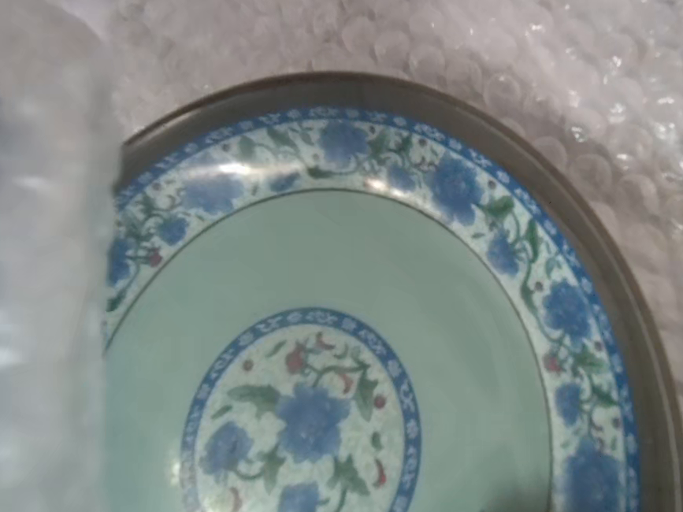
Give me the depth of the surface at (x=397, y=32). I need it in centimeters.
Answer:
14 cm.
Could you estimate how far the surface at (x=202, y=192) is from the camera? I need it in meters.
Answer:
0.13 m.
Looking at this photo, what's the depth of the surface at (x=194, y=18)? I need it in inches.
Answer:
7 in.
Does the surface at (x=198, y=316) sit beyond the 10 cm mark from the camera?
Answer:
Yes.
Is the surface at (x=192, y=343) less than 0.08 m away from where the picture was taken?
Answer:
No.
